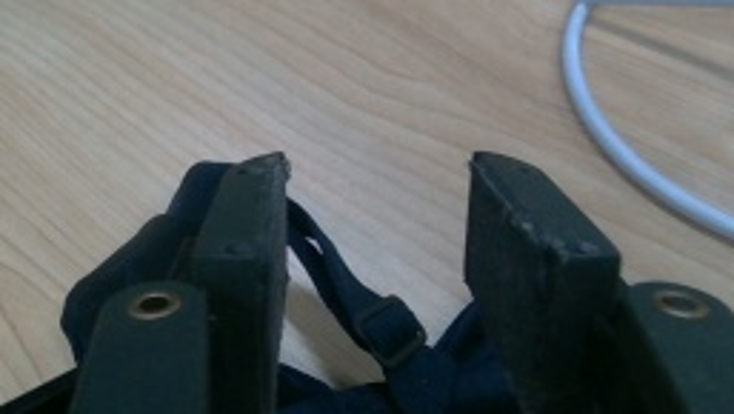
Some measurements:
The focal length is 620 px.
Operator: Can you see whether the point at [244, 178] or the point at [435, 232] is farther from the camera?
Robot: The point at [435, 232]
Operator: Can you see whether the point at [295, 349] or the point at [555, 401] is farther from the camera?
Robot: The point at [295, 349]
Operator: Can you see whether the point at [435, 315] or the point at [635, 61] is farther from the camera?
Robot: The point at [635, 61]
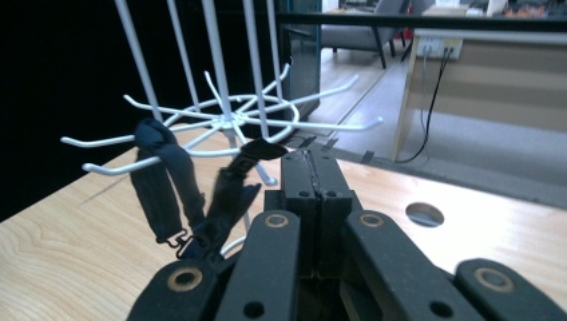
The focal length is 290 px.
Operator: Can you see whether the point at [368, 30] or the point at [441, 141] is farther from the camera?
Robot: The point at [368, 30]
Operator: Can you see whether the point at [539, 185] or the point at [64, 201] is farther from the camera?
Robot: The point at [539, 185]
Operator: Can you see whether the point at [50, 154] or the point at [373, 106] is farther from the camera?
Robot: The point at [373, 106]
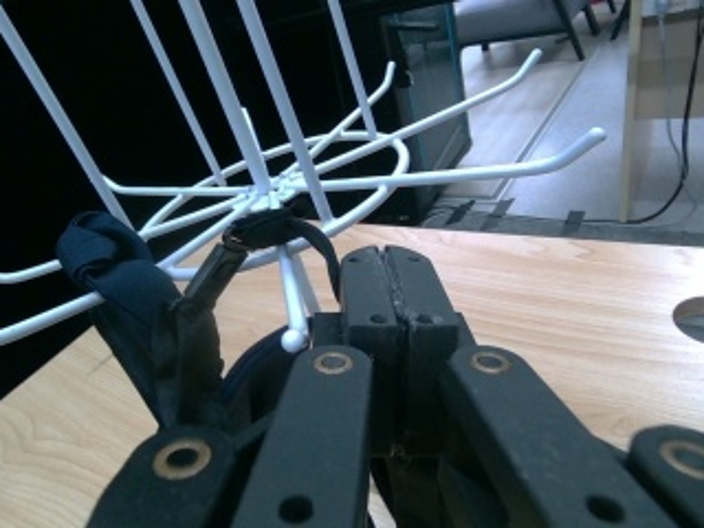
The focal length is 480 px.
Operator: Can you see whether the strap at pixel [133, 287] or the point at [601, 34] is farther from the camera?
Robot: The point at [601, 34]
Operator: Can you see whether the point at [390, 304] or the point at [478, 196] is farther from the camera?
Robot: The point at [478, 196]
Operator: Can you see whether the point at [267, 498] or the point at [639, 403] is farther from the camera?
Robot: The point at [639, 403]
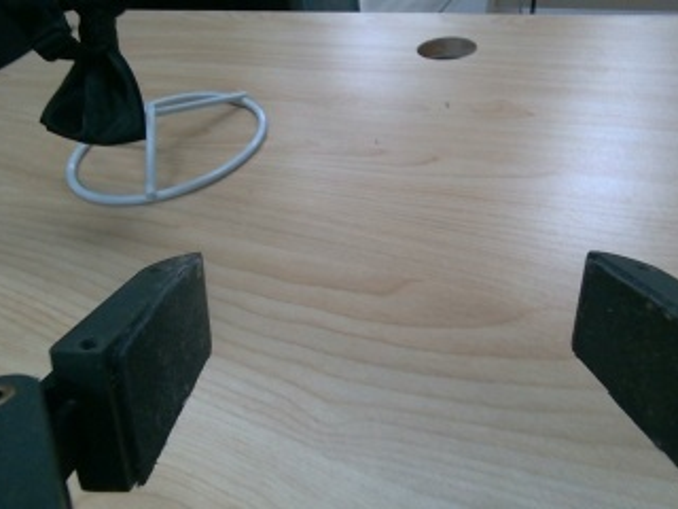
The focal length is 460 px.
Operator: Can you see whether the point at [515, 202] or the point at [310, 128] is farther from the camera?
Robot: The point at [310, 128]
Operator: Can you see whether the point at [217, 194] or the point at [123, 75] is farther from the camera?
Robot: The point at [217, 194]
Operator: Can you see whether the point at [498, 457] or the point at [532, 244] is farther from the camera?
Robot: The point at [532, 244]
